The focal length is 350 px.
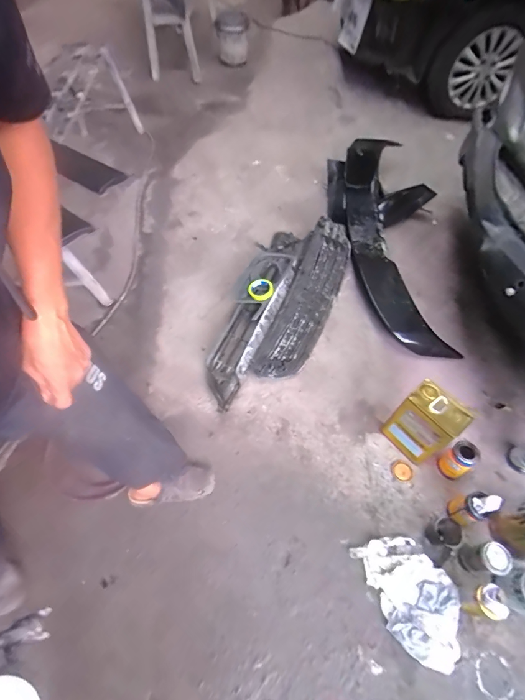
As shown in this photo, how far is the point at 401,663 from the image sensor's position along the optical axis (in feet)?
2.87

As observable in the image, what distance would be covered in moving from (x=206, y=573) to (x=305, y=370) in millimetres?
725

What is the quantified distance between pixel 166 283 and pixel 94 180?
0.51 m

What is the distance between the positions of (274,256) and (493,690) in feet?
4.87

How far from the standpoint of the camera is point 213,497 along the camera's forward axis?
110.5cm

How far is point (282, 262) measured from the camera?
146.6 cm

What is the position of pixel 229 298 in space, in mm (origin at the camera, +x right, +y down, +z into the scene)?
(-136, -209, 1432)

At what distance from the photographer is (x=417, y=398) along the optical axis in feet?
3.29

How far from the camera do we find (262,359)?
4.270ft

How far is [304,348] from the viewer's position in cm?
134.6

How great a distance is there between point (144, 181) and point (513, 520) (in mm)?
2353

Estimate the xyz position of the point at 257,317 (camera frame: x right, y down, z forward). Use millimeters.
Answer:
(-20, -123, 1353)

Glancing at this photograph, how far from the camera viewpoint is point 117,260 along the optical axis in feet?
5.62

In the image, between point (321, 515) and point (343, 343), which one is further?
point (343, 343)

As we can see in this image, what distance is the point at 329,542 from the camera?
1.01 meters

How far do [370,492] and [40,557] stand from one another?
3.221ft

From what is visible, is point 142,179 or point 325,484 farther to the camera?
point 142,179

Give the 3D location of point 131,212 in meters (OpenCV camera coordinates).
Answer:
(-0.733, -0.768, 1.967)

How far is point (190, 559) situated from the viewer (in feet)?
3.36

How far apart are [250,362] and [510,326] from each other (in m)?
0.85

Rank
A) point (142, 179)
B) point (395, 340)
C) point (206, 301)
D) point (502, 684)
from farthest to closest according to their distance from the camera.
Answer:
1. point (142, 179)
2. point (206, 301)
3. point (395, 340)
4. point (502, 684)

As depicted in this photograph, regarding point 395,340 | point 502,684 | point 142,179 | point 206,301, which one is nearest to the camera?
point 502,684

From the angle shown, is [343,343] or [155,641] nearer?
[155,641]
